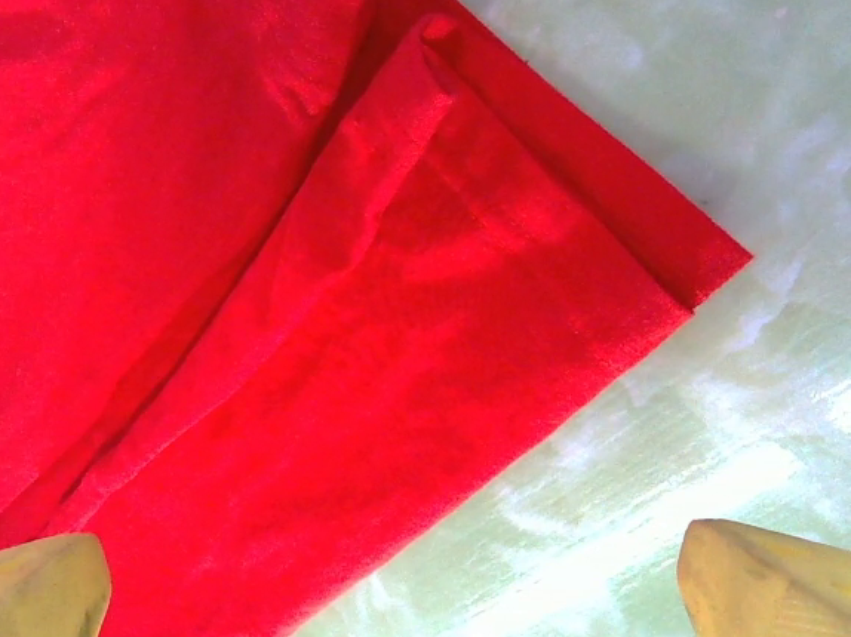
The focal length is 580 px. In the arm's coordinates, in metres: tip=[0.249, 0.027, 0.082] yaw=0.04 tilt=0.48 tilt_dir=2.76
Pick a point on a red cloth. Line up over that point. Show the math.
Red cloth: at (269, 258)
Going straight down, the gripper lands at: (498, 410)
Offset right in the image ~ -0.062 m
Offset up in the image ~ 0.040 m
Image right, in the arm's axes = (cos(yaw), sin(yaw)) = (cos(0.04), sin(0.04)) = (0.999, 0.040)
Image up, in the arm's axes = (-sin(yaw), cos(yaw)) = (-0.040, 0.999)
Move = offset right * image right + offset up * image up = -0.062 * (0.999, 0.040) + 0.040 * (-0.040, 0.999) = (-0.064, 0.037) m
Goal = tip + move = (0.249, 0.027) + (-0.064, 0.037) = (0.185, 0.064) m
Length of the move = sqrt((-0.064)**2 + 0.037**2) = 0.074 m
Lined up before moving (within 0.02 m)? 0.074 >= 0.02, so no
